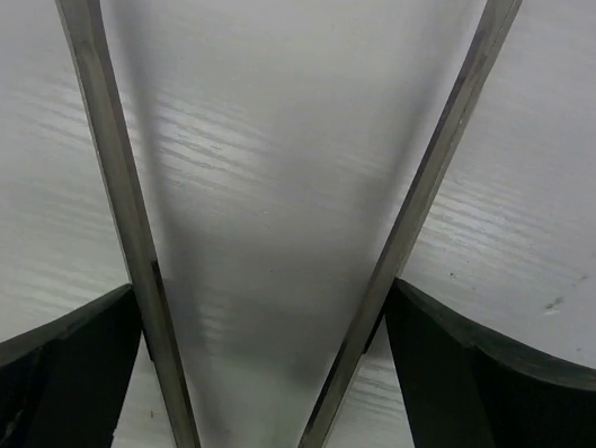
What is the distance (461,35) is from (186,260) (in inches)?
4.23

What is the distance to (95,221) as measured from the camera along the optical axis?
0.14 m

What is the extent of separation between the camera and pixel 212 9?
131 mm

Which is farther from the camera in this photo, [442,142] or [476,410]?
[442,142]

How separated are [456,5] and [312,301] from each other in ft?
0.32

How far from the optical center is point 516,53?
0.13 meters

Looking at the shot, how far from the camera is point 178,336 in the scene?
0.475 feet

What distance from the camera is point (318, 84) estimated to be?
0.13m

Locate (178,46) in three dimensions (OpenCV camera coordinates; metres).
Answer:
(-0.036, -0.053, 0.133)

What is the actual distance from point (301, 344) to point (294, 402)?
21 mm

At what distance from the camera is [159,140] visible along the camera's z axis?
13.7 centimetres

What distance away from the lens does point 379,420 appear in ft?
0.49

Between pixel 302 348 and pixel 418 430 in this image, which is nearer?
pixel 418 430

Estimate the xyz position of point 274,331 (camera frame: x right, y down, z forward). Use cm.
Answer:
(-0.8, 3.5, 14.5)

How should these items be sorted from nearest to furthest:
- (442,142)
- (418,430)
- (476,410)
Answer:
(476,410) < (418,430) < (442,142)

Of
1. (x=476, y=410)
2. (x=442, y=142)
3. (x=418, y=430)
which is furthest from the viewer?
(x=442, y=142)

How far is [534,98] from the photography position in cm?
13.5

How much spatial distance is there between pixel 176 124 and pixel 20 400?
87 mm

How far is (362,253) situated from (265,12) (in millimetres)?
78

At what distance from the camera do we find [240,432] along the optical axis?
0.15 m

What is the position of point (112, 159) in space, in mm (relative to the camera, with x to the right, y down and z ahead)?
(-56, -19, 132)

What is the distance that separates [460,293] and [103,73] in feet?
0.42
